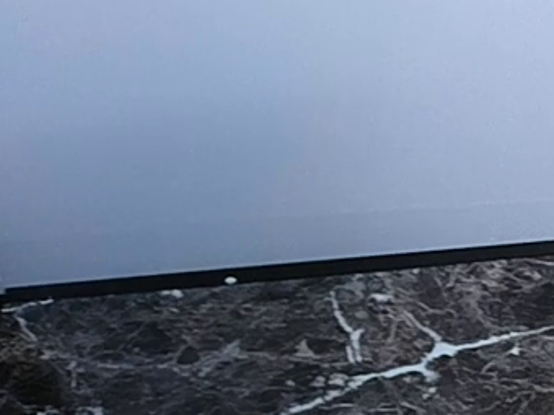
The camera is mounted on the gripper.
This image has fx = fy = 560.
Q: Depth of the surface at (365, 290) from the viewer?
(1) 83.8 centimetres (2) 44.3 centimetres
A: 2
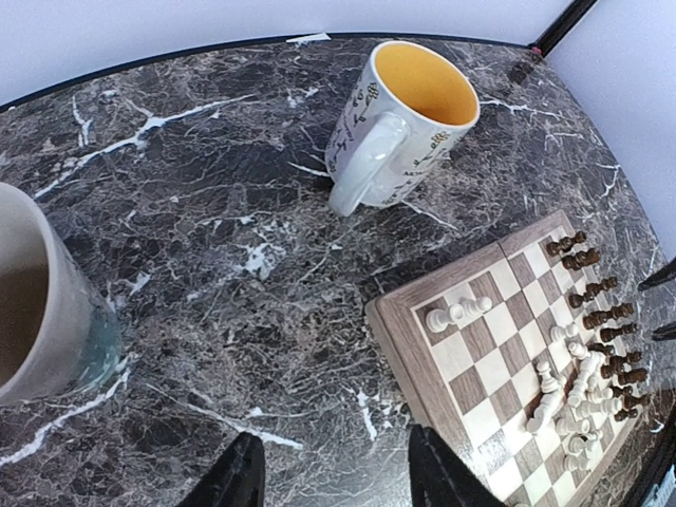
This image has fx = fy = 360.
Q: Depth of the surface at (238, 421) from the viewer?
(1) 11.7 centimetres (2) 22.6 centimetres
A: 2
